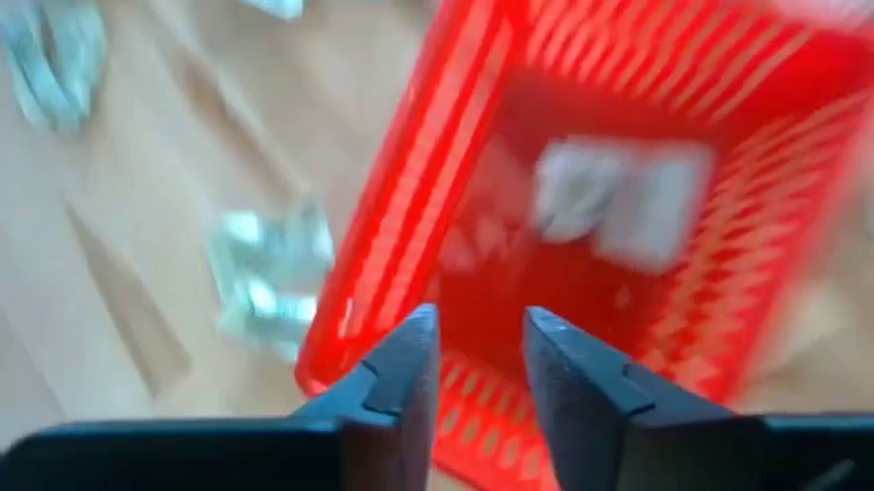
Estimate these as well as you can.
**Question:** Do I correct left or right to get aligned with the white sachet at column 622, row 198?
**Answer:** right

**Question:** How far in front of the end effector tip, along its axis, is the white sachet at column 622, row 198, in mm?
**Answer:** 66 mm

